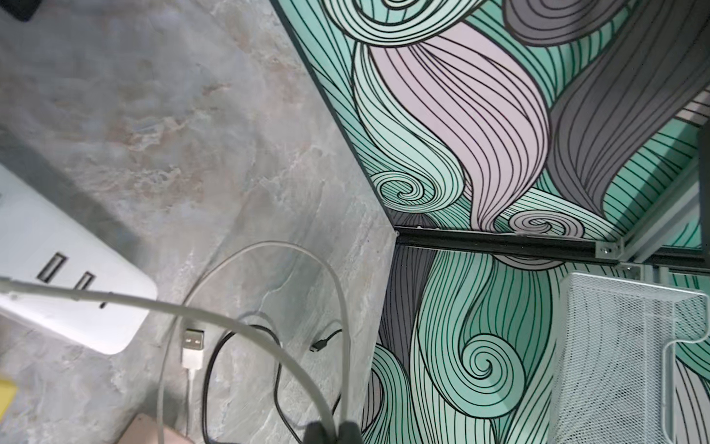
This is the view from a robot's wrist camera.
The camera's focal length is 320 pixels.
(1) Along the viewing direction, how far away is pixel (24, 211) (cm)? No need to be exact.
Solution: The depth is 12 centimetres.
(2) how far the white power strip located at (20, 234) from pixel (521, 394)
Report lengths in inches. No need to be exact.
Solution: About 26 inches, straight-line.
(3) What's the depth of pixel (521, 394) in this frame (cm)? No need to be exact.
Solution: I'd estimate 56 centimetres.
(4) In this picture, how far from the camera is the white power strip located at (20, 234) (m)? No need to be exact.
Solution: I'd estimate 0.12 metres.
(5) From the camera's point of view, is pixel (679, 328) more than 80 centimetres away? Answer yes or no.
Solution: no
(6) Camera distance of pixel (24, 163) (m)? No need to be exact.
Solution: Depth: 0.14 metres.
